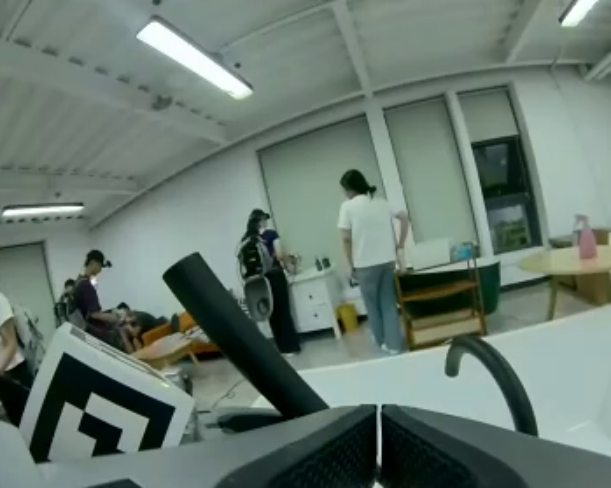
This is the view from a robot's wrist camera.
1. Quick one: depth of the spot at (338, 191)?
3.15 m.
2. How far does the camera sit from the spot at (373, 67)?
2.57 m.
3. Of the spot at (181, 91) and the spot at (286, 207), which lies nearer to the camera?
The spot at (181, 91).
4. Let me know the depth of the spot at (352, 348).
2.30 m.
